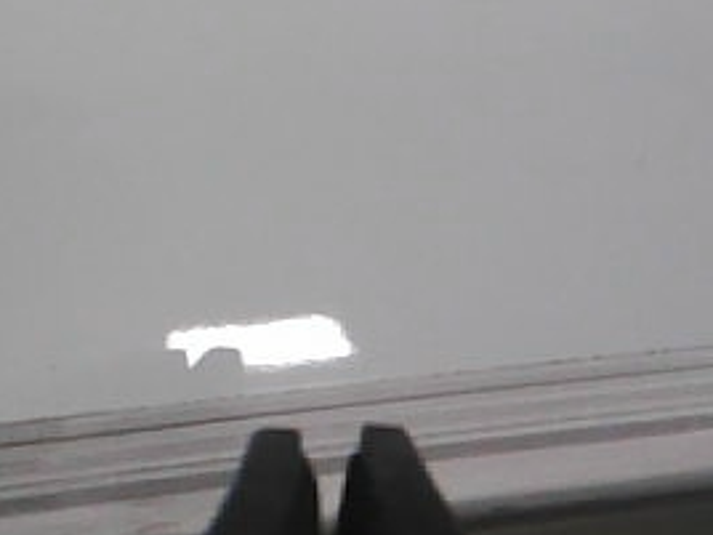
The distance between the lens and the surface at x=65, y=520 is 17.1 centimetres.
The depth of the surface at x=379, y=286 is 18.6 centimetres.
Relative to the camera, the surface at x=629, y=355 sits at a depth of 19.3 centimetres.
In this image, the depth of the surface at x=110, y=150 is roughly 17.8 centimetres.
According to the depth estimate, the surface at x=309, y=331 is 18.4 centimetres from the camera.
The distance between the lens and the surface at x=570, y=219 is 19.2 centimetres.
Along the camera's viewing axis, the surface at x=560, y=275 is 19.2 centimetres out.
